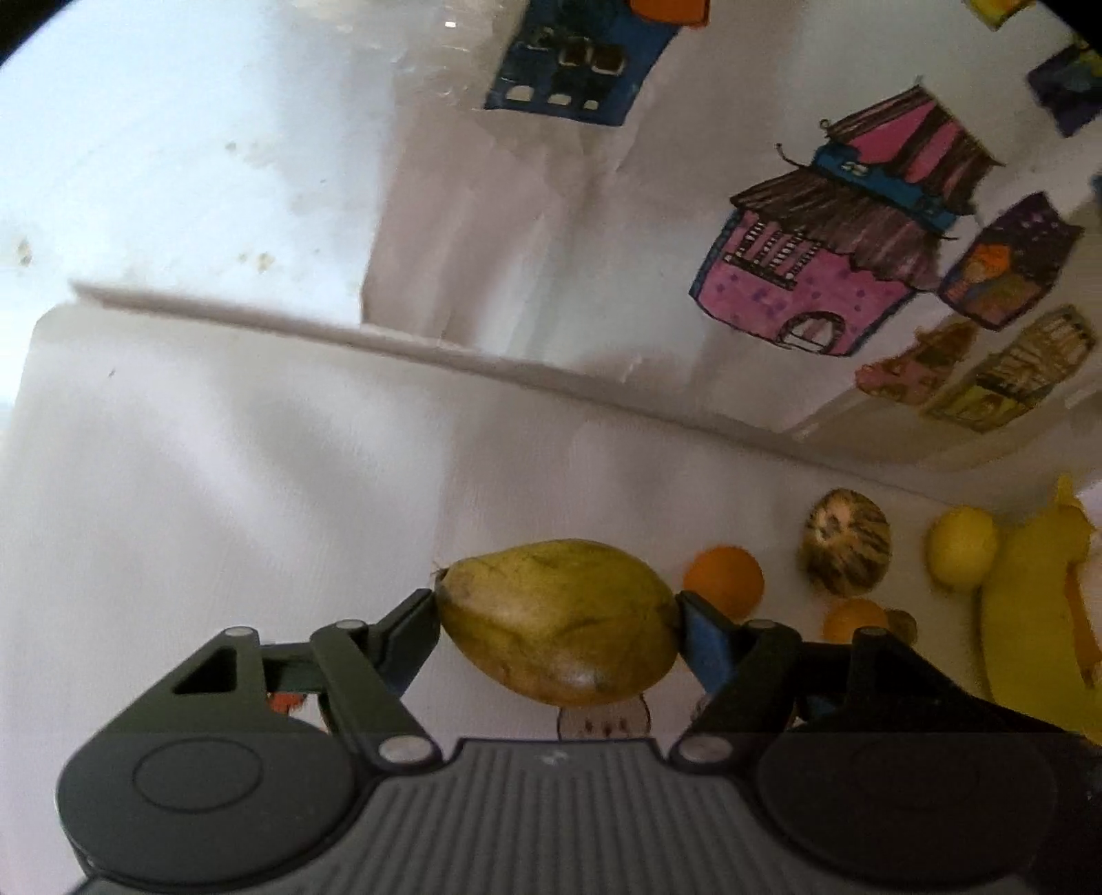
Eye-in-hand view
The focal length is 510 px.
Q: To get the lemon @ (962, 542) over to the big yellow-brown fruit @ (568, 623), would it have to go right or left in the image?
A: Left.
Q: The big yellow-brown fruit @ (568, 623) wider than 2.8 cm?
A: Yes.
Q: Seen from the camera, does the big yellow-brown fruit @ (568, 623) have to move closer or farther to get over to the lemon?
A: Farther.
